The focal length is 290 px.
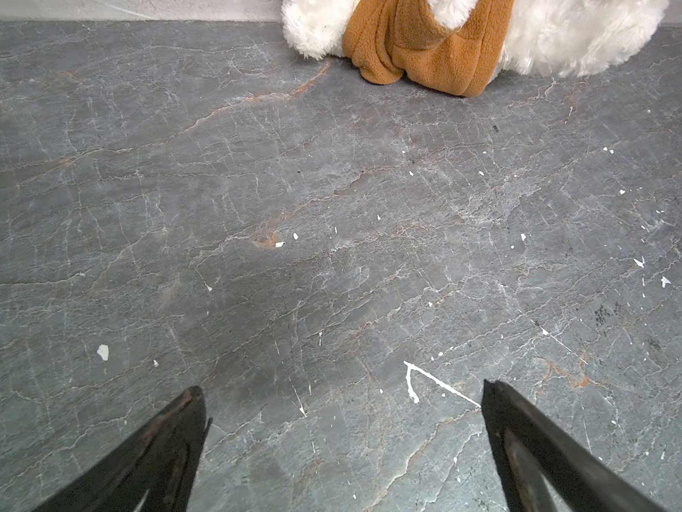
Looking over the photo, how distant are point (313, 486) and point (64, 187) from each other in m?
0.28

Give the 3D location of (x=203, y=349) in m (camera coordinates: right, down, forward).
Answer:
(-0.092, 0.058, 0.199)

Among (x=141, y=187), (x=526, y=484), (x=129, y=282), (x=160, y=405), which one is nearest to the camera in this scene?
(x=526, y=484)

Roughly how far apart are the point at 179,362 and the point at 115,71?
0.905ft

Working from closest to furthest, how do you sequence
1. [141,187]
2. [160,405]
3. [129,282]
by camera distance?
[160,405], [129,282], [141,187]

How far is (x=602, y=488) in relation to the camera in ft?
0.20

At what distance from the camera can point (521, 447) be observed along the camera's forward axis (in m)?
0.09

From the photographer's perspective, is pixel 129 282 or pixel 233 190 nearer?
pixel 129 282

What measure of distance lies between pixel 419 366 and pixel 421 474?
5.9 cm

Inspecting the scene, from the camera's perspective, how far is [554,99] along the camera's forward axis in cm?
32.8

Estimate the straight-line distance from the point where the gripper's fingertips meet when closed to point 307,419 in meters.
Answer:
0.11

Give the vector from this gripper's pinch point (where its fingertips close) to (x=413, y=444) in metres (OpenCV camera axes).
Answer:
(0.046, 0.067, 0.093)

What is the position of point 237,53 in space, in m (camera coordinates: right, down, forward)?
(-0.112, -0.206, 0.304)

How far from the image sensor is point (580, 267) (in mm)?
249

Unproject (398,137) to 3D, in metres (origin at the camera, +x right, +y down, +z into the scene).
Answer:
(0.059, -0.112, 0.283)

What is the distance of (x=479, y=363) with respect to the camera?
0.21 metres

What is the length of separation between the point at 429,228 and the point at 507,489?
0.18 meters

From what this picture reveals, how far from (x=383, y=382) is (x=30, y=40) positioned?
45.0 cm

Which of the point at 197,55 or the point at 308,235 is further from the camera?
the point at 197,55

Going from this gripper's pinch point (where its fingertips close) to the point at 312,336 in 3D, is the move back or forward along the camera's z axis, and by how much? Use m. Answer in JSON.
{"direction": "forward", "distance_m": 0.112}

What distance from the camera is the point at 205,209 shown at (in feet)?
0.78

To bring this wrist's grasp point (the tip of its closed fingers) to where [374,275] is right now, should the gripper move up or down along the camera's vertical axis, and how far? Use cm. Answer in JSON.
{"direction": "up", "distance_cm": 3.2}

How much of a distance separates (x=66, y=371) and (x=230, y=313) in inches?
3.97

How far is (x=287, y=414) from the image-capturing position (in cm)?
19.0

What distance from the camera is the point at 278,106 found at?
0.28 meters

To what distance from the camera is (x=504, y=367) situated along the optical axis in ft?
0.70

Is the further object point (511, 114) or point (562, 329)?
point (511, 114)
